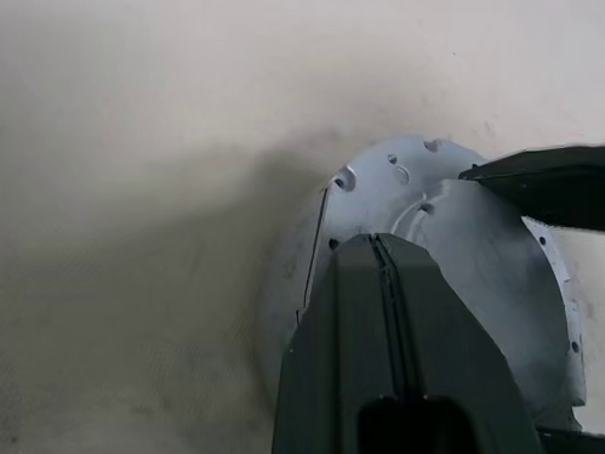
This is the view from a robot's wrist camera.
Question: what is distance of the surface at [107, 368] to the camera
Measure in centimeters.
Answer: 10.6 cm

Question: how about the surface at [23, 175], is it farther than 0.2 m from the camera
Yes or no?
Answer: no

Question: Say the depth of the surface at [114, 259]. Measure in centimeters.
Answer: 11.5 cm

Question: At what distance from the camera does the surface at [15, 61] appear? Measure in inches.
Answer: 4.7 in

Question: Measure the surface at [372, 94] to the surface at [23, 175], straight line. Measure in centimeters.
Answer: 12.4 cm

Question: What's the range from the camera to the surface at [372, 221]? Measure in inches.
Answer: 4.5 in

